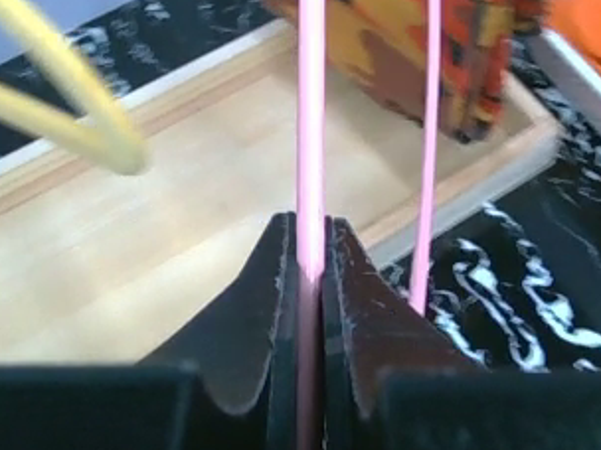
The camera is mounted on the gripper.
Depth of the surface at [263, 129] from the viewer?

approximately 27.0 in

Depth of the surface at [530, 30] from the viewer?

approximately 19.6 in

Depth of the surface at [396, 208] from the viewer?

approximately 24.9 in

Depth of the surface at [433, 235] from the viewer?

approximately 24.6 in

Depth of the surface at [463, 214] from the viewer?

approximately 24.7 in

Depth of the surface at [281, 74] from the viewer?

approximately 27.9 in

